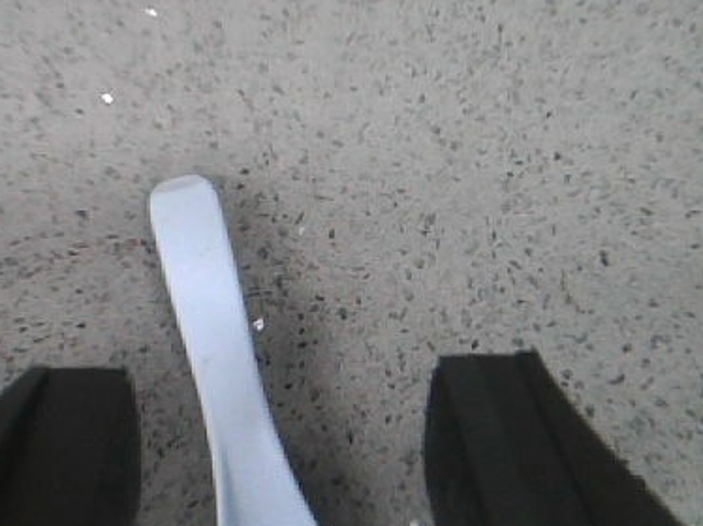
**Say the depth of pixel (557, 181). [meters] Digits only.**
0.256

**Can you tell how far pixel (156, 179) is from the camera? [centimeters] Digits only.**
24.4

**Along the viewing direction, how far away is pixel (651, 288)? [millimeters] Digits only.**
252

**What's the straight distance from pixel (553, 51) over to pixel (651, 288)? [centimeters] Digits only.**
7.1

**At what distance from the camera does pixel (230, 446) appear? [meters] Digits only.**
0.213

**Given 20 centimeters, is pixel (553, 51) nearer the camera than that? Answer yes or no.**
No.

